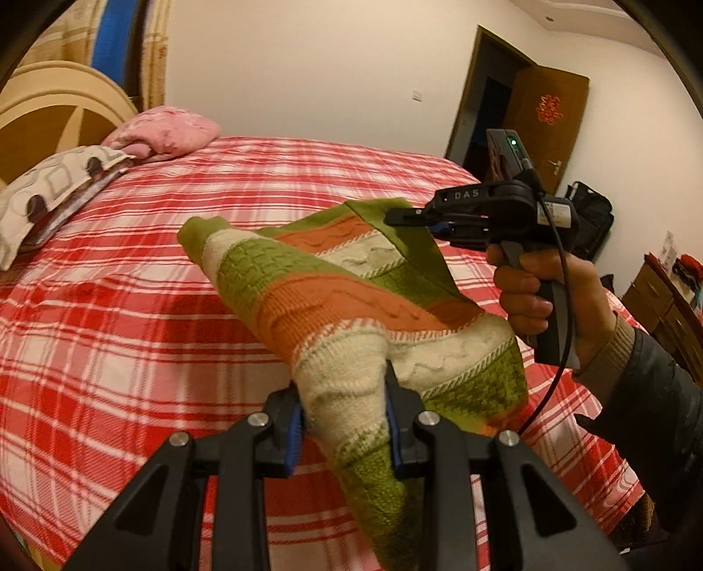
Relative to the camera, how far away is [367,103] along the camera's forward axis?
170.7 centimetres

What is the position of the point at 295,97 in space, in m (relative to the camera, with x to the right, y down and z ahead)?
(-0.340, -1.452, 1.510)

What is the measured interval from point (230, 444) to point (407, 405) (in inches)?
2.37

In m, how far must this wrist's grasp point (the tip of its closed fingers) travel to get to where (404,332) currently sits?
0.043

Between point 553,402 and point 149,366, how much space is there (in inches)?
18.45

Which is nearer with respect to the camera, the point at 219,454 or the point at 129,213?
the point at 219,454

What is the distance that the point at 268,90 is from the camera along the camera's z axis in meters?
1.395

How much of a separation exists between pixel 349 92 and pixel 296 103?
0.425 meters

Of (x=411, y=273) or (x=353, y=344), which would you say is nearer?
(x=353, y=344)

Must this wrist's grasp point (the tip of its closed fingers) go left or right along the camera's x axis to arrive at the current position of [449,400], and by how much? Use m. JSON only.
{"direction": "right", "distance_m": 0.064}

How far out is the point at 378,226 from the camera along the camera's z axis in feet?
0.843

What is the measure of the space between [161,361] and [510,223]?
33.4 centimetres

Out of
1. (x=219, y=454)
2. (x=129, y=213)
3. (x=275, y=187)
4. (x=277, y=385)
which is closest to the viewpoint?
(x=219, y=454)

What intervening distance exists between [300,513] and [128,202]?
2.193 feet

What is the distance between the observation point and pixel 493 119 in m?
2.934

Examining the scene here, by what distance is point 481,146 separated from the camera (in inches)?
129.04

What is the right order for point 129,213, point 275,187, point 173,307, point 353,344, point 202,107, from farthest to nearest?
point 202,107, point 275,187, point 129,213, point 173,307, point 353,344

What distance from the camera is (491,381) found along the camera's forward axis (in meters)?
0.150

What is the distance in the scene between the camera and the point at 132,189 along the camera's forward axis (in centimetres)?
49.6

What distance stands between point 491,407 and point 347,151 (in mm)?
1169

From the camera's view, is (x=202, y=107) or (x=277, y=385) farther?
(x=202, y=107)

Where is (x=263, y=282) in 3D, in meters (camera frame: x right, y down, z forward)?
(-0.040, -0.009, 0.130)

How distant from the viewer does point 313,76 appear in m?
1.432

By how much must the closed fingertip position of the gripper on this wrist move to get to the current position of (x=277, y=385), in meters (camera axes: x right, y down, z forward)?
(-0.059, 0.043, 0.099)

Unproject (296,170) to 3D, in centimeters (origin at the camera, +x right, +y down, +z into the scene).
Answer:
(-13.7, -37.9, 71.4)

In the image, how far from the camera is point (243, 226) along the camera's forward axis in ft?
1.412

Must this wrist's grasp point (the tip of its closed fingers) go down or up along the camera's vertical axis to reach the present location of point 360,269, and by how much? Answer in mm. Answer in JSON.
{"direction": "up", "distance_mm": 61}
